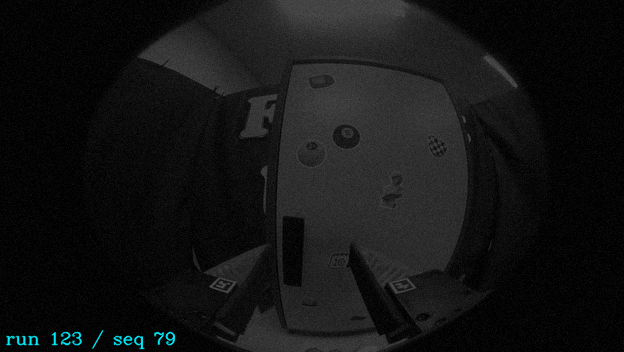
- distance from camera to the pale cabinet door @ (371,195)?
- 22.9cm
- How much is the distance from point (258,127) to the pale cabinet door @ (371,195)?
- 77.0cm
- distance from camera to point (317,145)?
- 23.9cm
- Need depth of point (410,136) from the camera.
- 22.2cm
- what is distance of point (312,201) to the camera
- 23.8cm
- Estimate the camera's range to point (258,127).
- 78.5cm
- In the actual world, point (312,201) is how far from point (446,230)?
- 25.9cm
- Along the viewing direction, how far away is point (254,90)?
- 83.7cm
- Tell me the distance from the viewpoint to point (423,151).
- 21.9cm
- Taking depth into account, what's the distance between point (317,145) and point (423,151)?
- 17.9cm
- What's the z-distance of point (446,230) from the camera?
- 21.0cm
